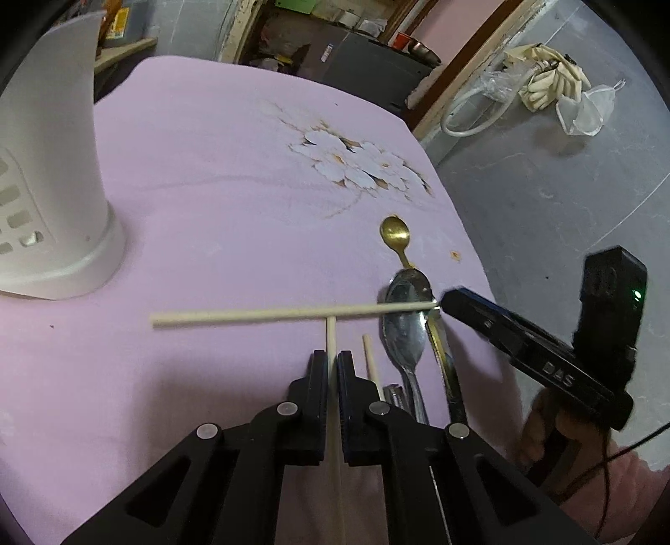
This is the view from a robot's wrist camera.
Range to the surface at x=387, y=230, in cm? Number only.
19.8
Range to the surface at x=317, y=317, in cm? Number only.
14.4
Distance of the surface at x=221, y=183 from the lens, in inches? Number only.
6.3
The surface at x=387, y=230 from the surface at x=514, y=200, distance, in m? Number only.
0.654
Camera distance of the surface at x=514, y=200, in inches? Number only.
22.7
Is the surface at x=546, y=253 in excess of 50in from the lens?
no
